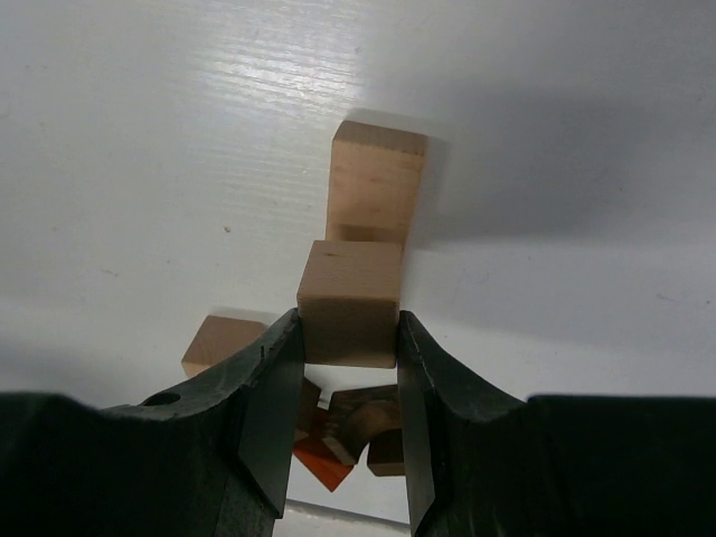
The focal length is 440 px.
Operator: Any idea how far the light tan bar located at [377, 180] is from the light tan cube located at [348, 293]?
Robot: 4.1 centimetres
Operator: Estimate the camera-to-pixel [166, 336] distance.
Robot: 24.3 centimetres
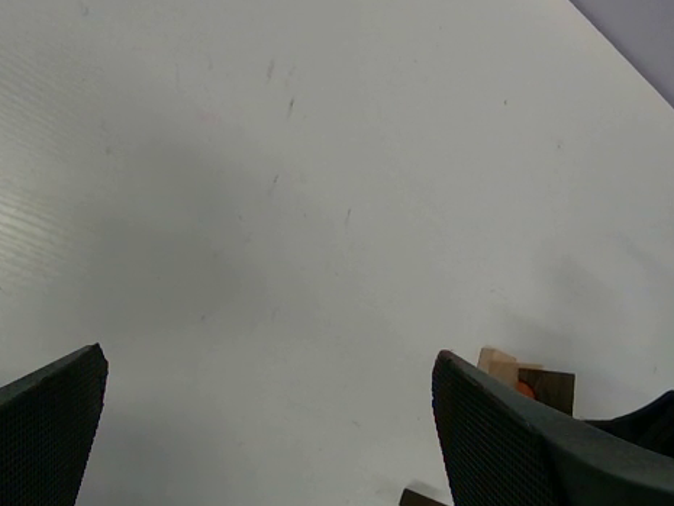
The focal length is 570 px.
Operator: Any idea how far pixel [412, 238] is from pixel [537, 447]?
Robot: 37.2 centimetres
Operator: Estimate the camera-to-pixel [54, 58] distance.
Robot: 31.2 centimetres
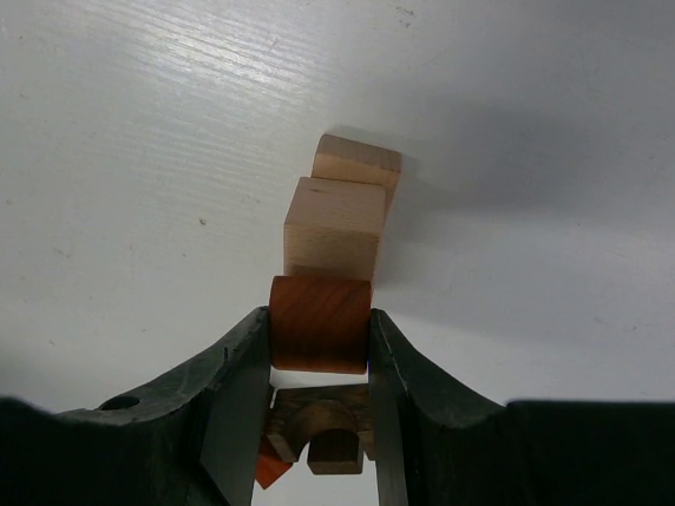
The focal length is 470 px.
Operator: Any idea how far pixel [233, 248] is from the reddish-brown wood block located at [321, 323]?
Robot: 8.1 centimetres
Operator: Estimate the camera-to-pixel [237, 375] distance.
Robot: 9.6 centimetres
